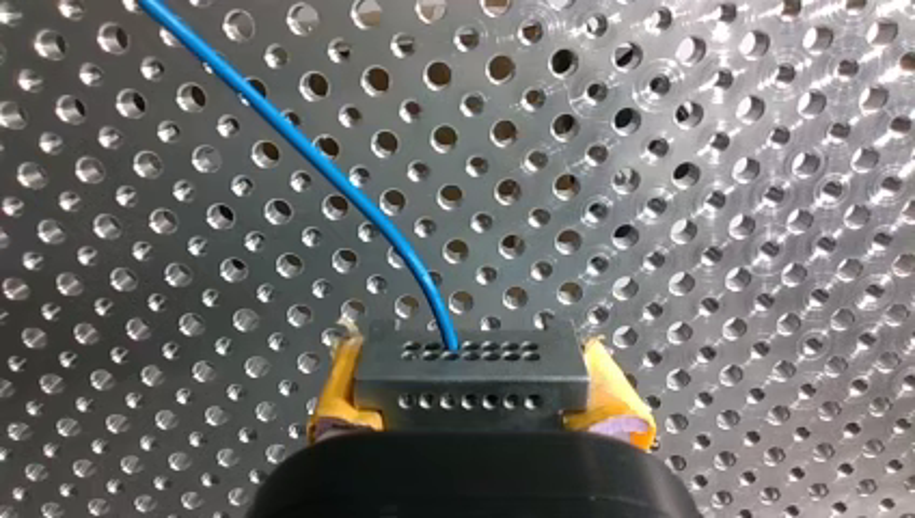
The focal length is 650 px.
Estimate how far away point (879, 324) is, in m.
0.24
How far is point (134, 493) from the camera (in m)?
0.27
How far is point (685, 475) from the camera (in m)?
0.27
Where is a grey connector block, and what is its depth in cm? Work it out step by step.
Location: (503, 383)
Edges: (357, 376), (588, 376)
Apparent span = 588 - 357 = 231 px
Actual span ~ 4.0 cm
Depth = focal length * actual span / apparent span = 650 * 4.0 / 231 = 11.3 cm
